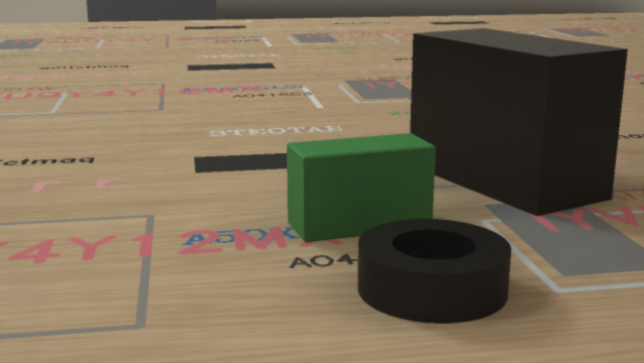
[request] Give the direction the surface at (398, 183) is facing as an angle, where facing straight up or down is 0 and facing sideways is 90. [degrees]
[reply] 90
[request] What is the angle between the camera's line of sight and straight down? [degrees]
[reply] 73
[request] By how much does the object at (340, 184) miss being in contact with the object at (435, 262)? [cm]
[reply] 3.4
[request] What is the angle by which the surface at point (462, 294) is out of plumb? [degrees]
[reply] 0
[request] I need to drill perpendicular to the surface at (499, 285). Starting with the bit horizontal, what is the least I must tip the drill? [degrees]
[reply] 0
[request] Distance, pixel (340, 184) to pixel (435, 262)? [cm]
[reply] 8.1
